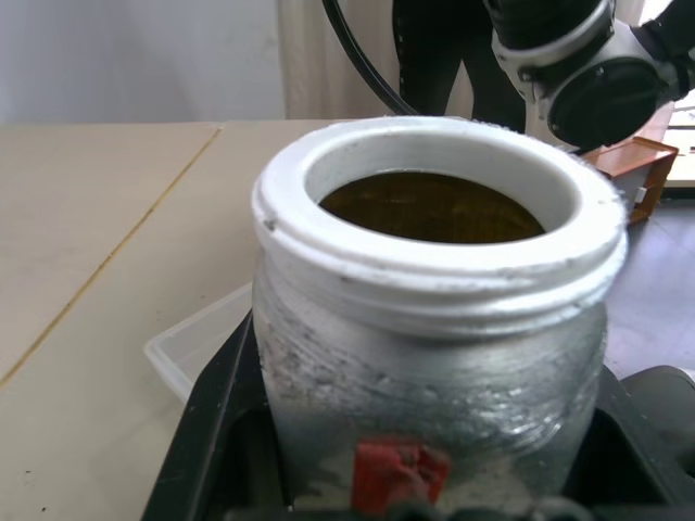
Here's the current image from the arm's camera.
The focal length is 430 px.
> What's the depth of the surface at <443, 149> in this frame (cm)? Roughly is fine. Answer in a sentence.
The depth of the surface at <443, 149> is 6 centimeters.
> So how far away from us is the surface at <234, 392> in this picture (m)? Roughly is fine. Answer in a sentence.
The surface at <234, 392> appears at a camera distance of 0.06 meters.
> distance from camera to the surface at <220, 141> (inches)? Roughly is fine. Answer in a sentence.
From the viewpoint of this photo, the surface at <220, 141> is 25 inches away.
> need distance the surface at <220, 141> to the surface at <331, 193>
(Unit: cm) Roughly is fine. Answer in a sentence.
The surface at <220, 141> and the surface at <331, 193> are 61 centimeters apart.
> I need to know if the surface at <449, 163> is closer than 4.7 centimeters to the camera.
Nope
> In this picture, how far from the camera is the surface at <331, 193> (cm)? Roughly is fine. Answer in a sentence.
The camera sees the surface at <331, 193> at a depth of 6 centimeters.
